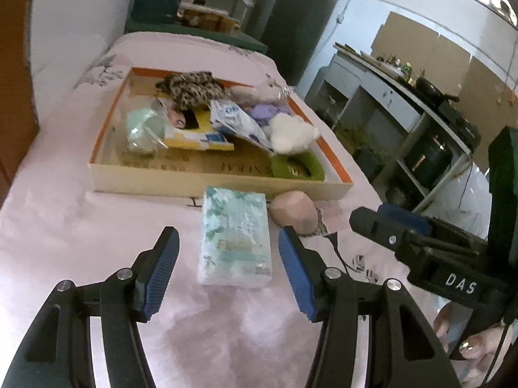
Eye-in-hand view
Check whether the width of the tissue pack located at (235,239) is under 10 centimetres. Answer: yes
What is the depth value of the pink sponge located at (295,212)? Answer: about 19.0 centimetres
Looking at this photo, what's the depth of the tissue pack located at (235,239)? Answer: about 15.1 centimetres
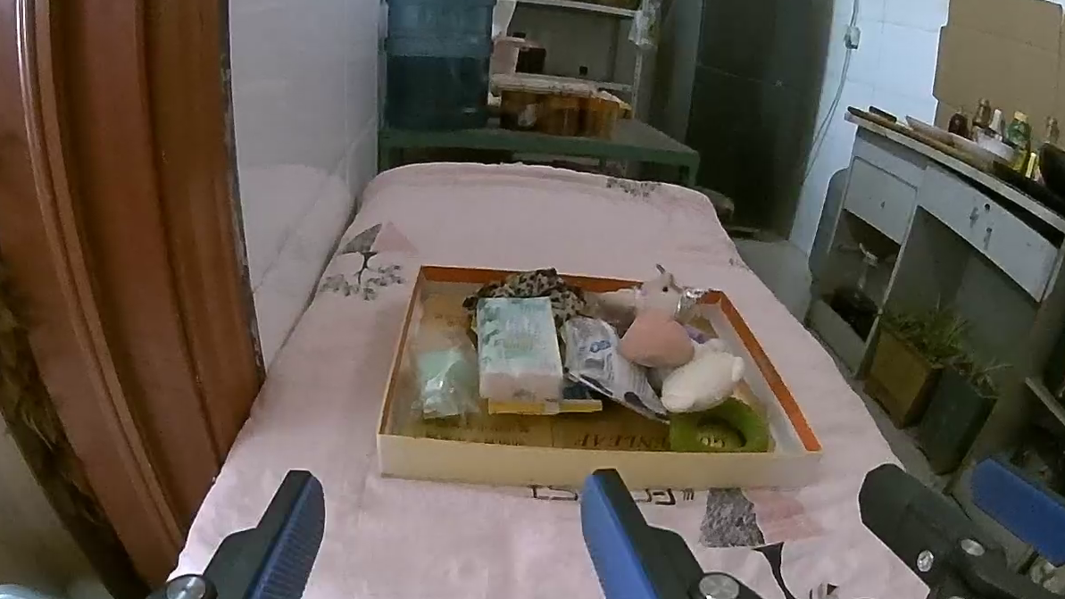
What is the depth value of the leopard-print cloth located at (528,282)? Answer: about 44.1 centimetres
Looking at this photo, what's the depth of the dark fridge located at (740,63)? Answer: about 192.2 centimetres
